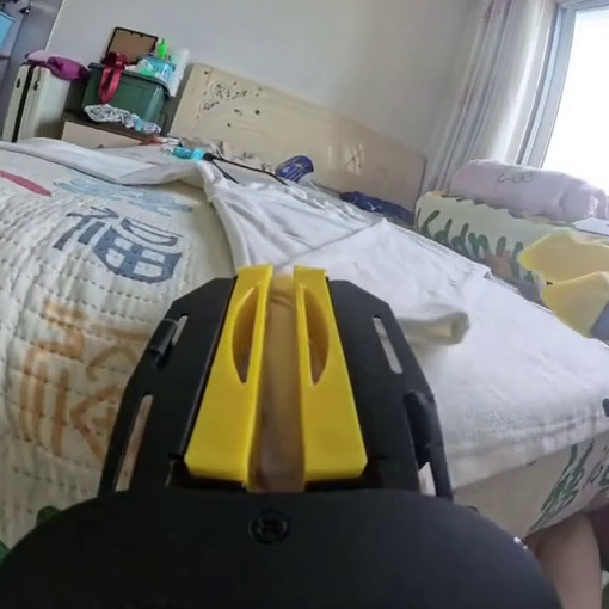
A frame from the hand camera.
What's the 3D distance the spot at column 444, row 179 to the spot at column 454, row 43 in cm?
159
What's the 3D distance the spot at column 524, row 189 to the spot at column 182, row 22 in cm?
280
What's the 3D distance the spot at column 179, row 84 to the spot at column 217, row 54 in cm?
41
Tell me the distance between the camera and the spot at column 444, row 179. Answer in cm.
266
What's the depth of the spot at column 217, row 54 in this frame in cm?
220
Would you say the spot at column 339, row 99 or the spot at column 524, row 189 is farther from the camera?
spot at column 339, row 99
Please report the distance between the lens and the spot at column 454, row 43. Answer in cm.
258
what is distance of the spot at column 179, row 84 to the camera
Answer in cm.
222
